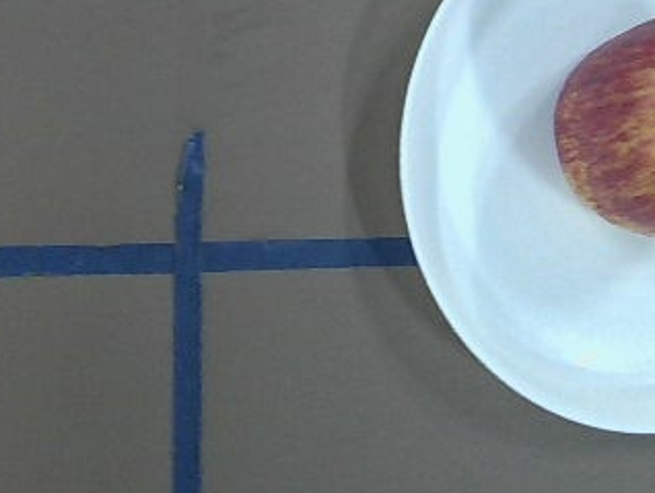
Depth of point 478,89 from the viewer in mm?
323 mm
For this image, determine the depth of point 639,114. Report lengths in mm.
301 mm
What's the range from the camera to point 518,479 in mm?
341 mm
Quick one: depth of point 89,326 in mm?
300 mm
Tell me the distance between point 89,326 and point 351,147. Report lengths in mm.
103 mm
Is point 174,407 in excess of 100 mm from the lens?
Yep
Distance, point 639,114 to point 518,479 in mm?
130 mm
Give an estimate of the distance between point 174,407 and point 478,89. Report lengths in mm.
145 mm
